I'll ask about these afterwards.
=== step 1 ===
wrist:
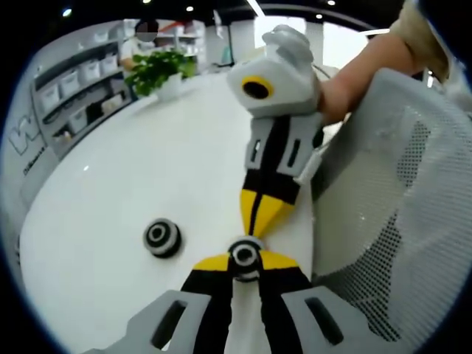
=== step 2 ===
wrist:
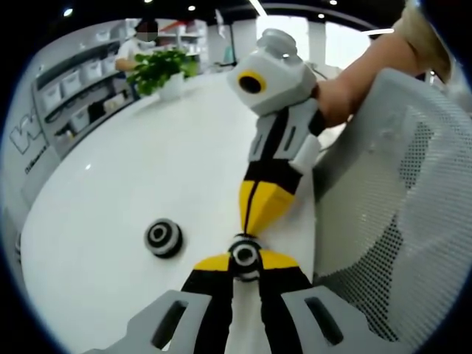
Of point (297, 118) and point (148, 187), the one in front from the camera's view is point (297, 118).
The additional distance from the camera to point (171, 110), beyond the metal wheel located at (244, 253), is thirty-eight centimetres.
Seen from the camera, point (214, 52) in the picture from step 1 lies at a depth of three hundred fifty-three centimetres.
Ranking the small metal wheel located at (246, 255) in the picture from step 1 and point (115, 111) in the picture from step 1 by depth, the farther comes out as point (115, 111) in the picture from step 1.
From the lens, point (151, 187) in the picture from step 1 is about twenty-two centimetres away.
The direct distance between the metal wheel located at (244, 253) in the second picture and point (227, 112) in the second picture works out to thirty-eight centimetres.
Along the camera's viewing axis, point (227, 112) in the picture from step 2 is forty-one centimetres out.
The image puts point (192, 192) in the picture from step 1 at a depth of twenty-one centimetres.
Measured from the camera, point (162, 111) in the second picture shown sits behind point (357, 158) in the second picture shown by thirty-seven centimetres.
